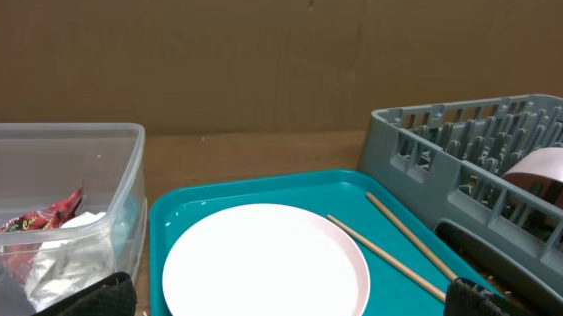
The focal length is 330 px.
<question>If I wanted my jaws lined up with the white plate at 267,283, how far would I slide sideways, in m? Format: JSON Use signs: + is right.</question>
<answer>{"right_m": -0.023}</answer>
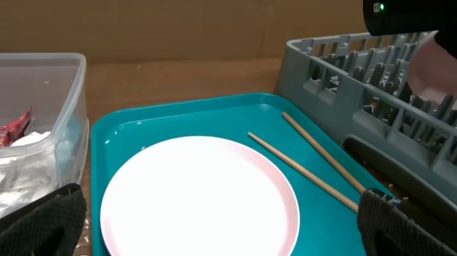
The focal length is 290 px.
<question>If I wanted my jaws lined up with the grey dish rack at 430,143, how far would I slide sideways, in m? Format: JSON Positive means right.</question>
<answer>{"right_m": 0.225}</answer>
